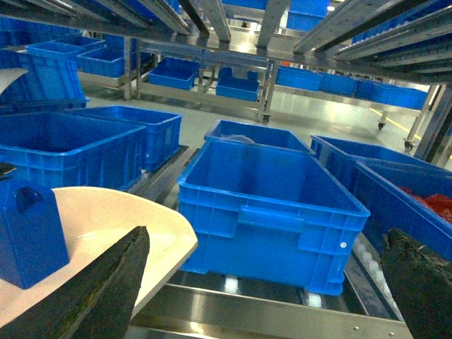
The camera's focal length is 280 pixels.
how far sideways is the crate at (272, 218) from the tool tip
50 millimetres to the right, roughly.
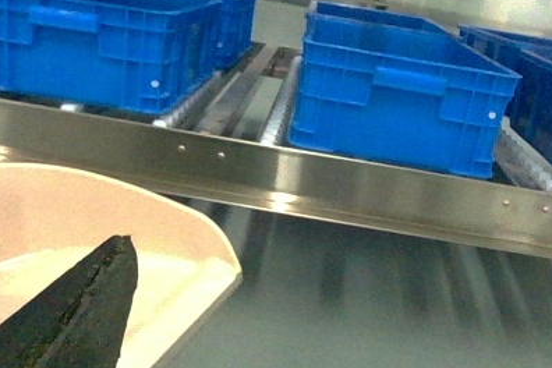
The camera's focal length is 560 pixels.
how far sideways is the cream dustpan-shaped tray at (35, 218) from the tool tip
167 millimetres to the left, roughly.
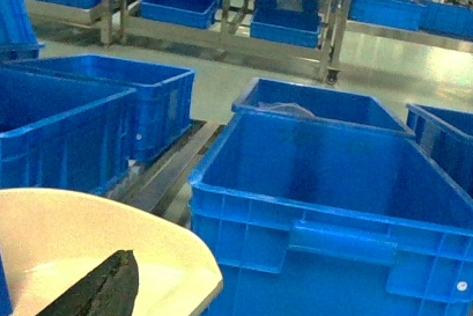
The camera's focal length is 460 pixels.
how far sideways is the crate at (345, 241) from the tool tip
55 millimetres to the right, roughly.
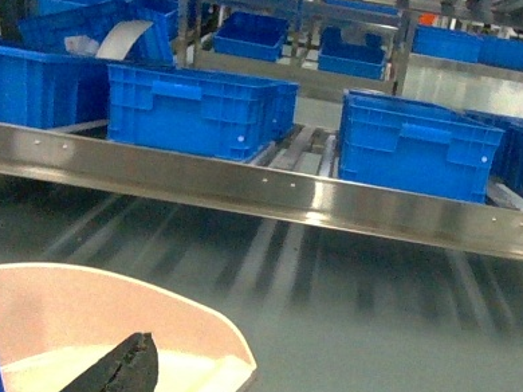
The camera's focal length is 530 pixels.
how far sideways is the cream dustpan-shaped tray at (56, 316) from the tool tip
167 millimetres to the left, roughly.
